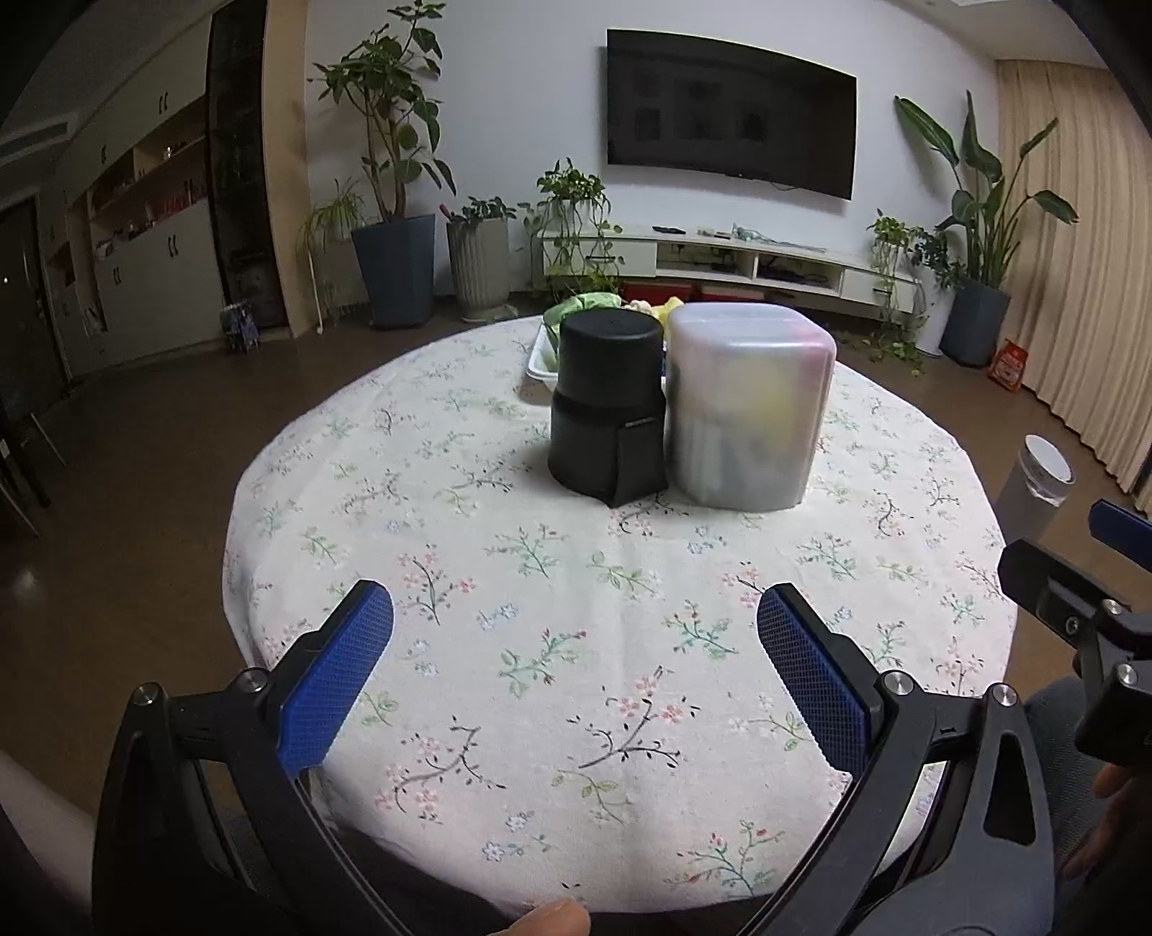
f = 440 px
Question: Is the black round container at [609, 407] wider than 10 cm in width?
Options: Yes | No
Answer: No

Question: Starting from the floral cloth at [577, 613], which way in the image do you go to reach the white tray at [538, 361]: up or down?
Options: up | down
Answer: up

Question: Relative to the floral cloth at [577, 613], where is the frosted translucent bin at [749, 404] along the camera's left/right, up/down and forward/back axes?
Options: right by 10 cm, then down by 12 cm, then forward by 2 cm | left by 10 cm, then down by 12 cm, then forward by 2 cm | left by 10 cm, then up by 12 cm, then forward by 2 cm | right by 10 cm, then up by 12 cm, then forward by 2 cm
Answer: right by 10 cm, then up by 12 cm, then forward by 2 cm

